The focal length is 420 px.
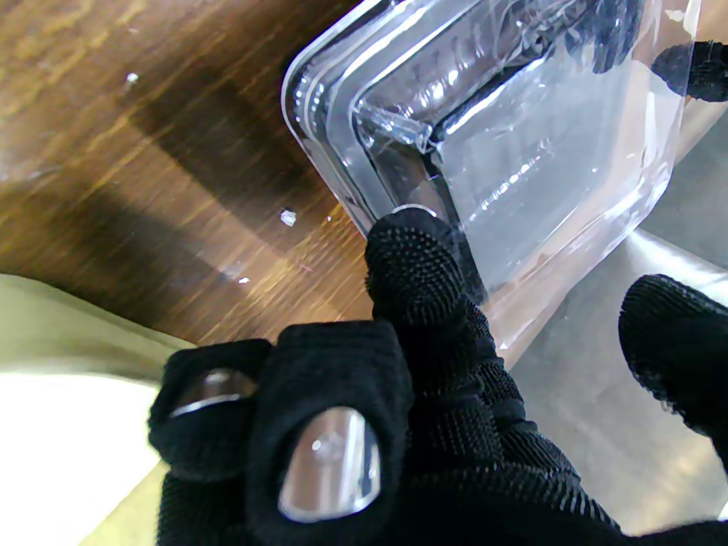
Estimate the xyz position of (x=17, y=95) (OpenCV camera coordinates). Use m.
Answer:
(-0.068, -0.035, 0.090)

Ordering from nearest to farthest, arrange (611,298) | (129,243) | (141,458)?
1. (129,243)
2. (141,458)
3. (611,298)

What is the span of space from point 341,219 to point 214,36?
3.05 inches

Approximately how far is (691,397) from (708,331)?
0.037 feet

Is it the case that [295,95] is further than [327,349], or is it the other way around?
[295,95]

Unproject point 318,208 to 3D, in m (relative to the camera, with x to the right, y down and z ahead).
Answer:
(-0.016, -0.024, 0.157)

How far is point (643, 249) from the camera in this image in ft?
1.227

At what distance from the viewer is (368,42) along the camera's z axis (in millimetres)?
110

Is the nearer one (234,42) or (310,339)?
(310,339)

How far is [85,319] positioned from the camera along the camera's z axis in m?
0.106

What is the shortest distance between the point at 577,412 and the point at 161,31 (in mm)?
363

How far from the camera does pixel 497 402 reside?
10.8 cm

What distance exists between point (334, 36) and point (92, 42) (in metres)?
0.057

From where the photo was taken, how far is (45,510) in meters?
0.146

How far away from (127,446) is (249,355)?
0.391ft

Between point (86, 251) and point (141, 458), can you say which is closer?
point (86, 251)

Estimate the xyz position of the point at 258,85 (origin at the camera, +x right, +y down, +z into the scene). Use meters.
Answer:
(-0.028, -0.052, 0.118)

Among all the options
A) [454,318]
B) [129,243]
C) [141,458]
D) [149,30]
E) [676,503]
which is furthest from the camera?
[676,503]

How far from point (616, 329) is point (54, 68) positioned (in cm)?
39.6

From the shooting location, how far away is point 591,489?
0.300 m

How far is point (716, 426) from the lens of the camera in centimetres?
5.9

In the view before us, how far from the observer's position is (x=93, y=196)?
0.358 ft

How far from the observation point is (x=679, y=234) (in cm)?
37.0
